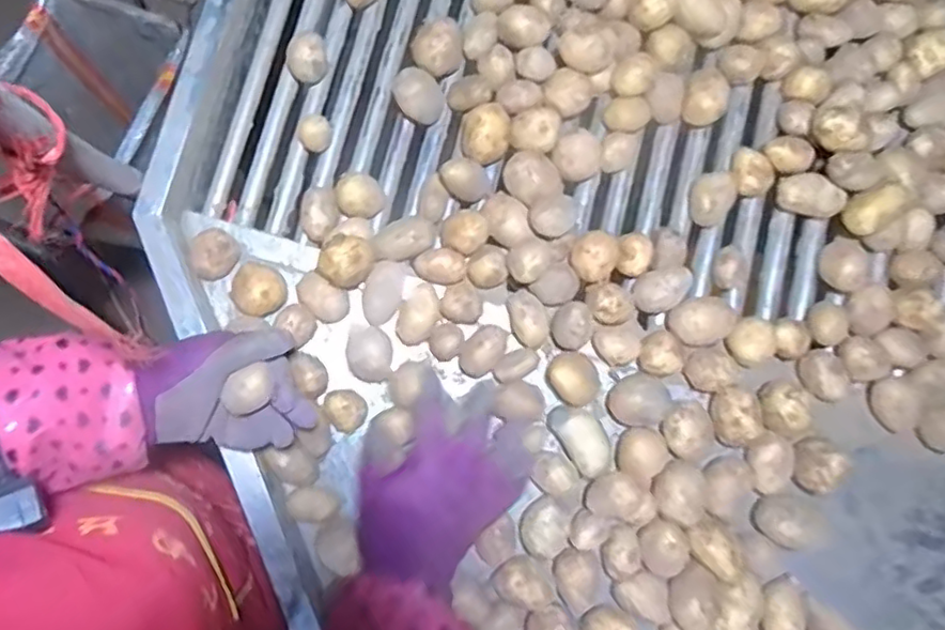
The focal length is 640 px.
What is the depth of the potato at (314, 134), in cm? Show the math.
Endpoints: (314, 114), (314, 153)
Real size ~ 3.8 cm
Size in the image = 153 - 114 = 39 px
Depth = focal length * real size / size in the image = 640 * 3.8 / 39 = 62.4 cm
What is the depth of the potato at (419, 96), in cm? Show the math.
Endpoints: (418, 68), (419, 125)
Real size ~ 5.5 cm
Size in the image = sqrt((419 - 418)**2 + (125 - 68)**2) = 57 px
Depth = focal length * real size / size in the image = 640 * 5.5 / 57 = 61.8 cm
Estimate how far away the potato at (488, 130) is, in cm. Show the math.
Endpoints: (485, 103), (485, 165)
Real size ~ 5.9 cm
Size in the image = 165 - 103 = 62 px
Depth = focal length * real size / size in the image = 640 * 5.9 / 62 = 60.9 cm
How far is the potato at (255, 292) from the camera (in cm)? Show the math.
Endpoints: (230, 289), (287, 289)
Real size ~ 5.3 cm
Size in the image = 287 - 230 = 57 px
Depth = focal length * real size / size in the image = 640 * 5.3 / 57 = 59.5 cm
